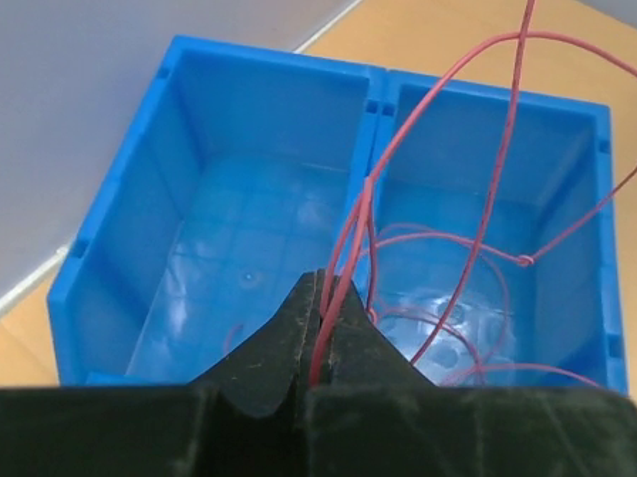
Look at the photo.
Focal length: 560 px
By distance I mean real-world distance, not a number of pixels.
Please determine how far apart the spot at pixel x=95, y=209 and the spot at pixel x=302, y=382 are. 27.4 cm
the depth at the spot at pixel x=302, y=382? 8.0 cm
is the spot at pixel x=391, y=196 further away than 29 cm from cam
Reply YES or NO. YES
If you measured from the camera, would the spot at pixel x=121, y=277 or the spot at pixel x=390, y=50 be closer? the spot at pixel x=121, y=277
